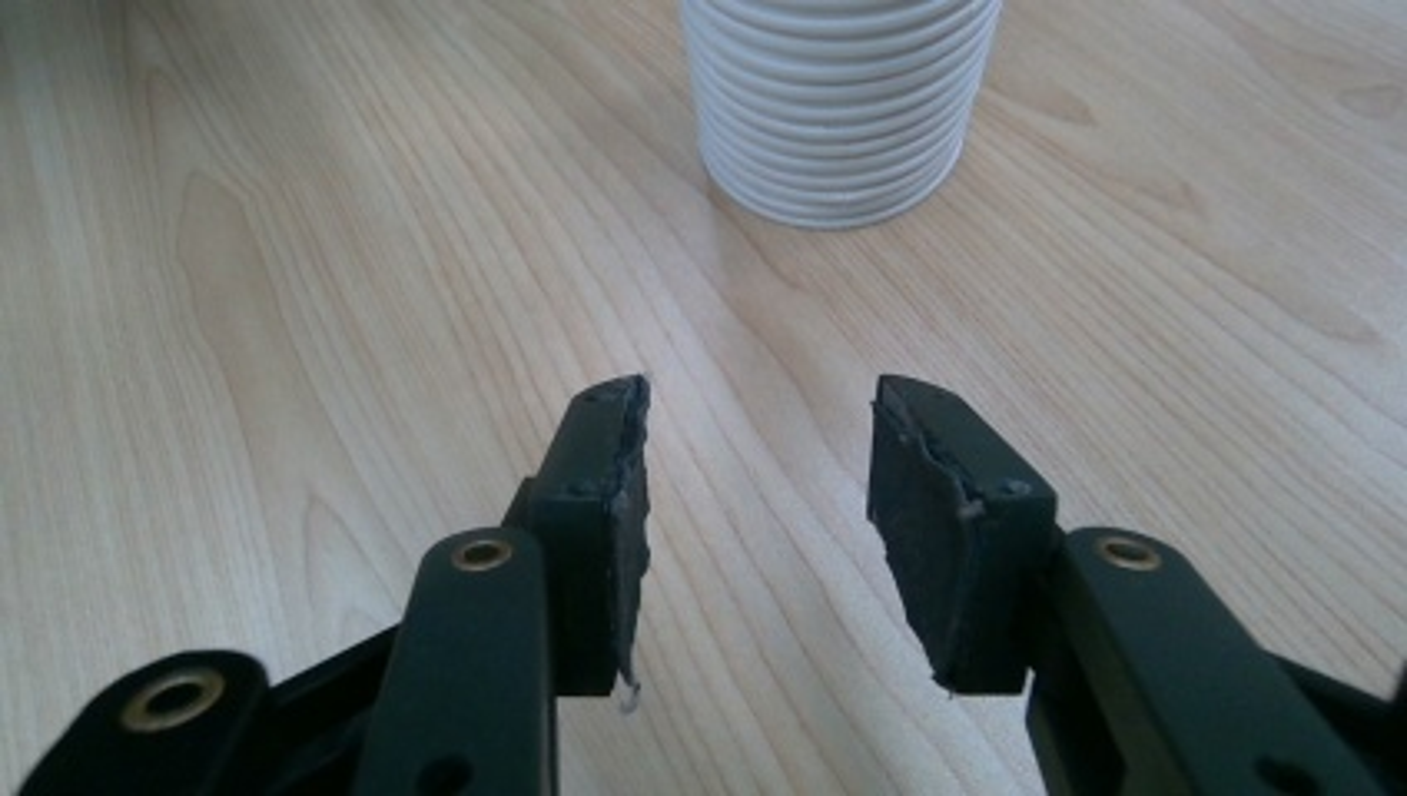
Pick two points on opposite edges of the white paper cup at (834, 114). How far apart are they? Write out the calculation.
Actual size ≈ 6.4 cm
Endpoints: (698, 114), (967, 114)
Apparent size = 967 - 698 = 269 px
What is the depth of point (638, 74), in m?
0.221
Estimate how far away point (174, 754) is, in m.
0.051
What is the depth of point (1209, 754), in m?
0.048
